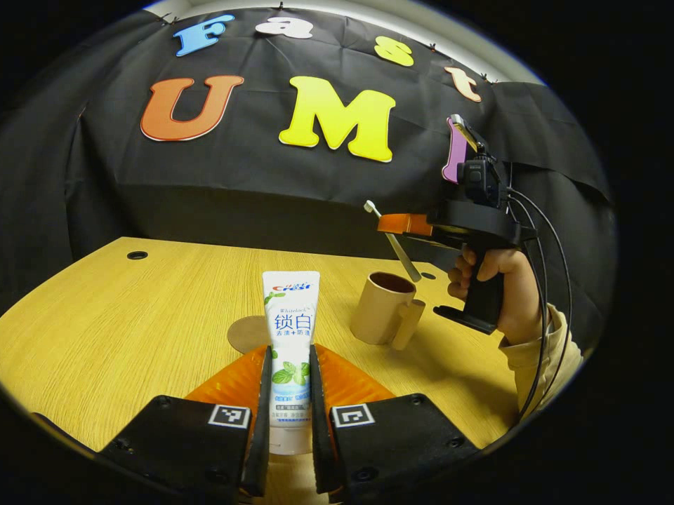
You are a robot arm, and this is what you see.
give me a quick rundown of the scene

A gripper with orange fingers is holding a tube of toothpaste upright over a light wooden table, with a brown mug nearby. On the right, a person's hand holds a second gripper that has a toothbrush in it. Colorful letters hang on a black cloth backdrop behind the table.

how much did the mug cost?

Can't tell the mug's price from a photo.

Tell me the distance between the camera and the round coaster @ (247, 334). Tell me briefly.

9.6 inches, roughly.

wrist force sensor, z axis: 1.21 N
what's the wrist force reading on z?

The z axis force reads 1.21 N.

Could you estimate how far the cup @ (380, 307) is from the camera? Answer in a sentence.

I'd estimate 10.3 inches.

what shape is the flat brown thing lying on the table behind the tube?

It looks round, like a disc.

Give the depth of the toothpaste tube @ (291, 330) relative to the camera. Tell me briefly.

Estimated at 5.2 inches.

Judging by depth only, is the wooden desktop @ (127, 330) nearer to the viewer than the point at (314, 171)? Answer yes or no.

yes

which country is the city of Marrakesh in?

Morocco

